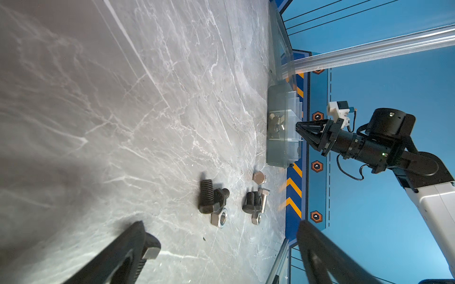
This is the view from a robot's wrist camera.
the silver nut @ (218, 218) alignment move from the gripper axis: left: 0.2 cm and down: 9.1 cm
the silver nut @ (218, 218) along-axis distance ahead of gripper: 8.1 cm
